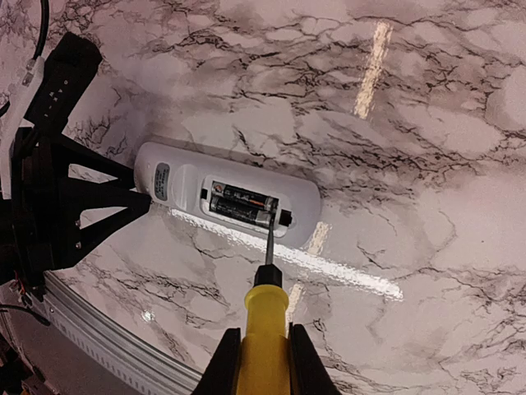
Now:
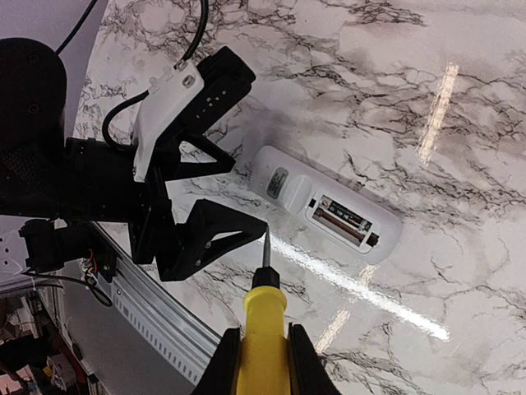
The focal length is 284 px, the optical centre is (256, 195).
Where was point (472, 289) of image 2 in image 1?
[413, 273]
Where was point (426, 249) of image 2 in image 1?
[349, 234]
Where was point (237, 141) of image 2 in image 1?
[120, 134]
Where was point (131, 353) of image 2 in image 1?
[82, 369]
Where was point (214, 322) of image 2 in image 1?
[140, 331]
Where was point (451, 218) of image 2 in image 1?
[377, 194]
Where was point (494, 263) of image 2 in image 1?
[437, 241]
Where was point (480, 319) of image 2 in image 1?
[428, 304]
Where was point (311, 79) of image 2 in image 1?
[190, 48]
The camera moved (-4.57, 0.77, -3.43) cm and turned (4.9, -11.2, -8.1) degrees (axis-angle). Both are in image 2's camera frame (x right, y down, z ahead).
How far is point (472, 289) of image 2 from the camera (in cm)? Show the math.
Match in image 1: (413, 273)
Lens distortion: too large to triangulate
Estimated depth ≈ 17.6 cm
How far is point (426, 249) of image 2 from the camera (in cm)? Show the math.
Match in image 1: (349, 234)
Lens distortion: too large to triangulate
Estimated depth ≈ 19.6 cm
